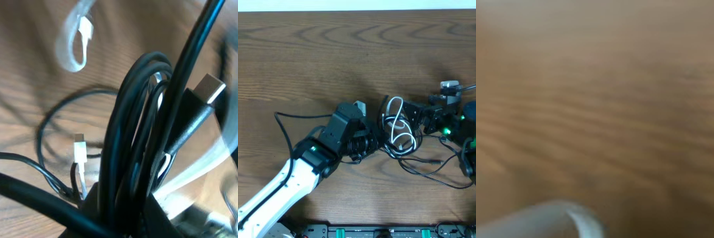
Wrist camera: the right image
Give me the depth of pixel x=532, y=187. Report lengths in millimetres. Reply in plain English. Looking through the camera, pixel x=532, y=187 is about 387mm away.
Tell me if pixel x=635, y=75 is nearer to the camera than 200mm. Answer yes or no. no
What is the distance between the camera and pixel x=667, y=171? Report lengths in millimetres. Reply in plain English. Pixel x=667, y=171 lies at roughly 309mm from the camera.
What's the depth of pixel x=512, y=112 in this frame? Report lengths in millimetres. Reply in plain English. Along the camera's viewing axis, pixel x=512, y=112 is 467mm out.
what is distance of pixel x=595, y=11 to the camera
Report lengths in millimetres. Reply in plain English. Pixel x=595, y=11 lies at roughly 477mm from the camera.
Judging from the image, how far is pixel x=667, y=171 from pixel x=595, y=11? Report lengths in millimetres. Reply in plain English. Between pixel x=667, y=171 and pixel x=595, y=11, the distance is 218mm.
